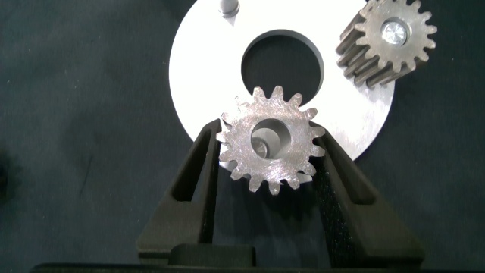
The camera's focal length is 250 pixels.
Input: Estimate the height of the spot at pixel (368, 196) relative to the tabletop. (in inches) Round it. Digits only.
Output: 3
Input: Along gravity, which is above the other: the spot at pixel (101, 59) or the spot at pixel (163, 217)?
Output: spot at pixel (163, 217)
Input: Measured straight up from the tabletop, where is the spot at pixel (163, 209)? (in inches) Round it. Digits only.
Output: 3
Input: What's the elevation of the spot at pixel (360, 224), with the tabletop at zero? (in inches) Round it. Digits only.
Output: 3
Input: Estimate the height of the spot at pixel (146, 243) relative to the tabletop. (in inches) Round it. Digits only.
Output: 3
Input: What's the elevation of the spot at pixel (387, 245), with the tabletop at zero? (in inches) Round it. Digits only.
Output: 3
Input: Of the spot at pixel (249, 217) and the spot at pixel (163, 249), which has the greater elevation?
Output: spot at pixel (163, 249)
